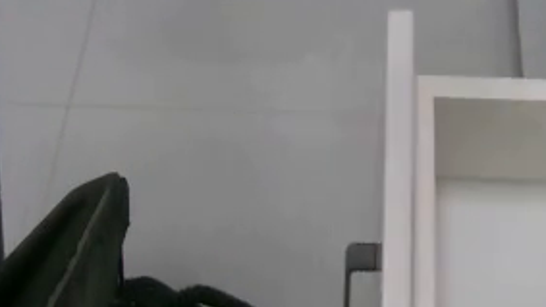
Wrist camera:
pixel 446,253 distance from lens (centimeters) = 51.8
how much farther pixel 205,109 is than pixel 448,130 (centimeters) = 63.0
front-most of pixel 16,14, pixel 512,138 = pixel 512,138
depth reading for pixel 525,136 (centimeters) = 45.0
pixel 70,72 range from camera (centimeters) = 117.6
